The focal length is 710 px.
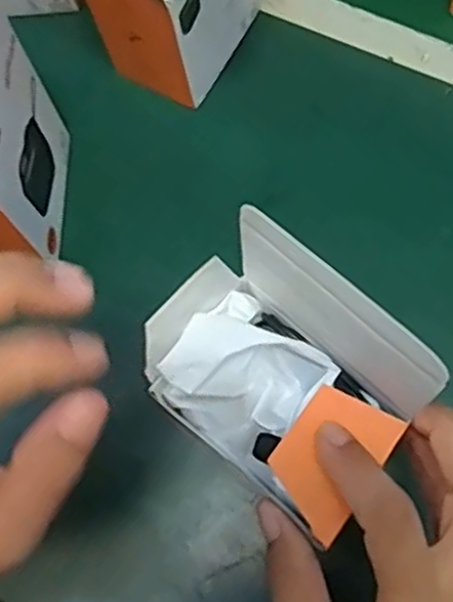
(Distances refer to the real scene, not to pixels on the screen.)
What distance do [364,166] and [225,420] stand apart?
0.783 ft

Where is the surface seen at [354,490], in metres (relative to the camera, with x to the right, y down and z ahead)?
(0.049, 0.070, 0.270)

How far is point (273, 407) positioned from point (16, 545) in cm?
10.6

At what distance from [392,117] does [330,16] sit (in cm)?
9.0

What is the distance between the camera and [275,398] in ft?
1.02

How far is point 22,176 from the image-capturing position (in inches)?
15.45

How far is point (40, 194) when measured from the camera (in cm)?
41.7

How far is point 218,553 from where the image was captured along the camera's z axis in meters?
0.40

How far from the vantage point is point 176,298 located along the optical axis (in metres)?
0.28

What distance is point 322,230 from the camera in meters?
0.48

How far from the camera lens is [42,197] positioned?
420mm

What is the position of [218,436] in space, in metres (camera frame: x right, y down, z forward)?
(-0.001, 0.057, 0.316)

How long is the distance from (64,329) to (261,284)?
0.11 meters

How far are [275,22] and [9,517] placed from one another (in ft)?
1.21

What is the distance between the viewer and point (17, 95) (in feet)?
1.26

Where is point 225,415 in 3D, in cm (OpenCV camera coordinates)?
(0.2, 4.7, 31.5)

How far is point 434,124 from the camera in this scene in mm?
465

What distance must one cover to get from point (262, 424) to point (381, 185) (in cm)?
23.3
